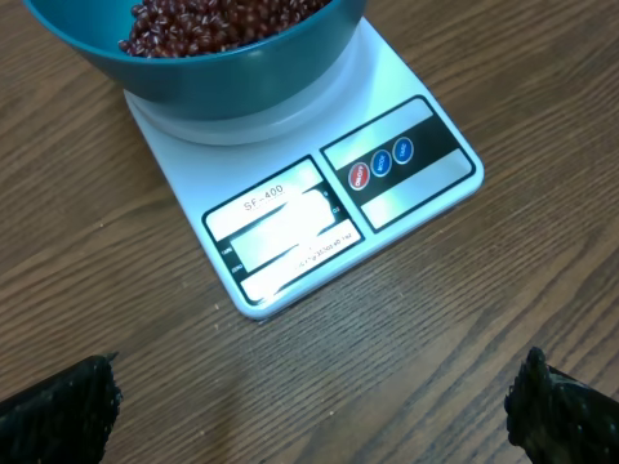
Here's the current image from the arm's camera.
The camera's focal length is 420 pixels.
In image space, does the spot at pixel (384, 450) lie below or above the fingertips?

The spot at pixel (384, 450) appears below the fingertips in the shot.

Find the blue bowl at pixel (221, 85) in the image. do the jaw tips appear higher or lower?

The jaw tips are lower in the image.

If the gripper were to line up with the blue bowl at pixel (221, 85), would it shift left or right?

The answer is left.

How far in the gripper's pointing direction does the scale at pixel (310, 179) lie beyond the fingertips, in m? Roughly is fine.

0.15 meters.

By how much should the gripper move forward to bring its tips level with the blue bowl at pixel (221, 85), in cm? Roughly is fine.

I'd say 11 centimeters.

